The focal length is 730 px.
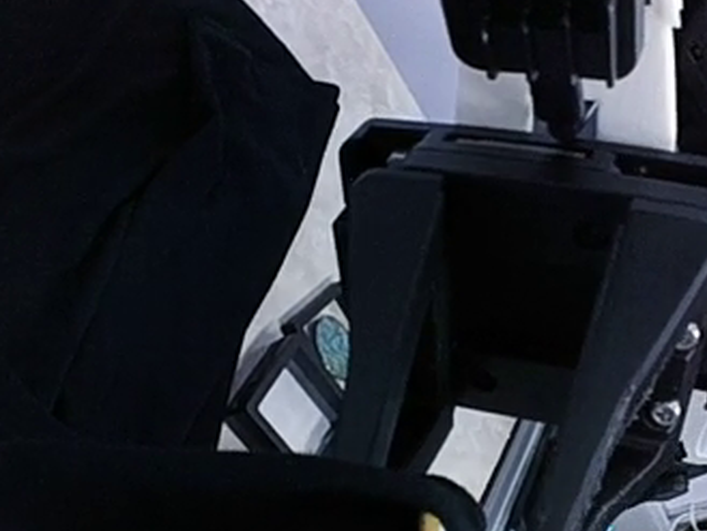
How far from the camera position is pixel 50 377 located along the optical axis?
12.03 inches

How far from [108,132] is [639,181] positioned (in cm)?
29.9

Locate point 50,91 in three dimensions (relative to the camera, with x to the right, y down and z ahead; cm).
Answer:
(-15.5, -9.1, 35.9)

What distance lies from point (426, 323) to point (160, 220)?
0.26 m

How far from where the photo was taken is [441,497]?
0.10m

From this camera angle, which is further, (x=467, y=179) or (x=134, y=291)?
(x=134, y=291)

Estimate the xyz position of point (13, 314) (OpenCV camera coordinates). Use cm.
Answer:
(-14.7, 1.8, 30.3)

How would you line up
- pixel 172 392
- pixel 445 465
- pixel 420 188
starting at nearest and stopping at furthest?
pixel 420 188, pixel 172 392, pixel 445 465

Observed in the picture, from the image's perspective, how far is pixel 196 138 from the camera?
408 mm

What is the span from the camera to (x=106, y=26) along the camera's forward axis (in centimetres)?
40.0

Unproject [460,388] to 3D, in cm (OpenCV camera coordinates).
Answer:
(2.6, 3.0, 17.9)

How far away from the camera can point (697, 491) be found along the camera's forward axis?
0.81 metres

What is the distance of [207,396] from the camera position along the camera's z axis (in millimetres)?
369

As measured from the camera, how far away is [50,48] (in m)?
0.37

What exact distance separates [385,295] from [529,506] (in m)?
0.50

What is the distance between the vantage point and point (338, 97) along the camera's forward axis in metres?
0.60

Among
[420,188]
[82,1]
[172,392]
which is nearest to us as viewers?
[420,188]

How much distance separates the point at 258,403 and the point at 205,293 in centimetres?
6.4

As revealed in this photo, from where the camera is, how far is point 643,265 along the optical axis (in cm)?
13.4

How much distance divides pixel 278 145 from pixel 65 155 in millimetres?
156

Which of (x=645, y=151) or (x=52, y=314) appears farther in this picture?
(x=52, y=314)

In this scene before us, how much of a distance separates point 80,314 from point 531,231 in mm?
237

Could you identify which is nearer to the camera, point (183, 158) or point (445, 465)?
point (183, 158)
